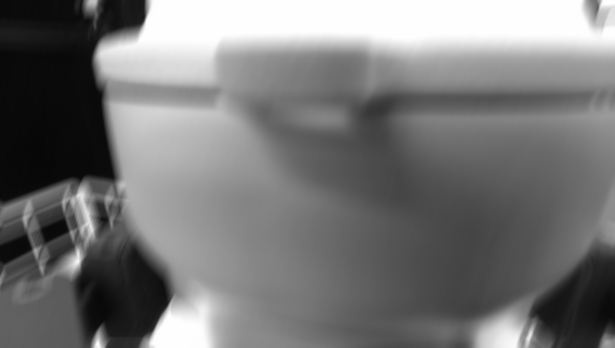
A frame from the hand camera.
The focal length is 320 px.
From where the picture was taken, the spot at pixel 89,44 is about 102 centimetres away.
